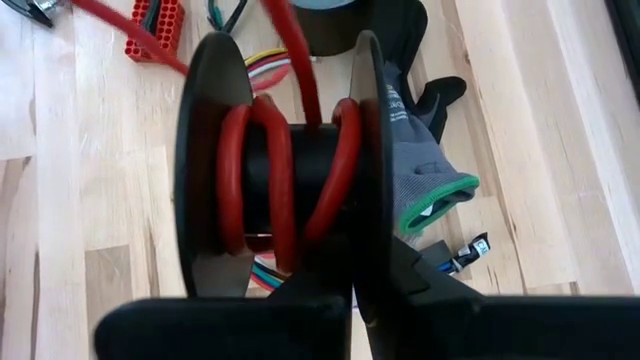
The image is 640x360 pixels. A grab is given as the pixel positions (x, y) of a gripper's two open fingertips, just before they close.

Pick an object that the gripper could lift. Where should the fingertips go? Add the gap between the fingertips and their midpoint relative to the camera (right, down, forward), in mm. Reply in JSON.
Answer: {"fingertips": [[447, 225], [460, 281]], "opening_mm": 48, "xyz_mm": [119, 66, 283]}

